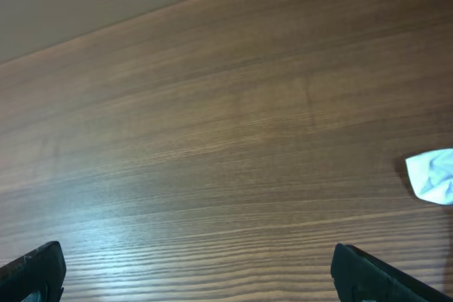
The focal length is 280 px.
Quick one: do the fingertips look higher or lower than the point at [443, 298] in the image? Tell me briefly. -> In the image, the fingertips appear higher than the point at [443, 298].
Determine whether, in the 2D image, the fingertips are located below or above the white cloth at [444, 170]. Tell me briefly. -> The fingertips appear below the white cloth at [444, 170] in the 2D image.
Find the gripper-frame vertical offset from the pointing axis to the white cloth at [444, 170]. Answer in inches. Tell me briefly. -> Move 2.8 inches down.
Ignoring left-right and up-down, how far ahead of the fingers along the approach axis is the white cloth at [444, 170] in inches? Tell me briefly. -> 7.7 inches.
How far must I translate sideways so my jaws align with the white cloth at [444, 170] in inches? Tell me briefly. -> That's 10.2 inches right.
